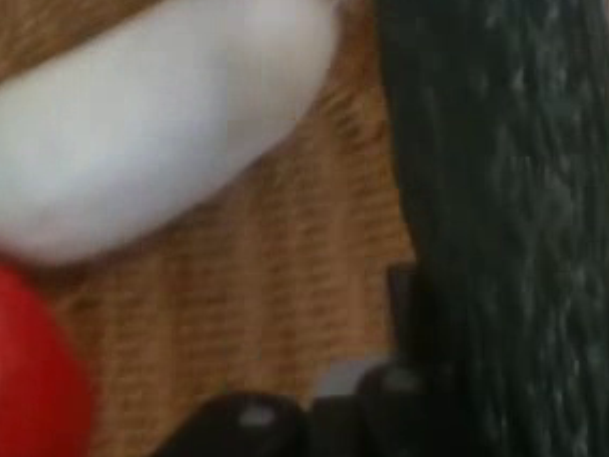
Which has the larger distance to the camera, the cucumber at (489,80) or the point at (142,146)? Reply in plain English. I think the point at (142,146).
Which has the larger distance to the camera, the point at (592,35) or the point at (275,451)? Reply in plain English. I think the point at (592,35).
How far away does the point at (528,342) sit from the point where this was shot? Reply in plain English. It's about 0.15 m away.
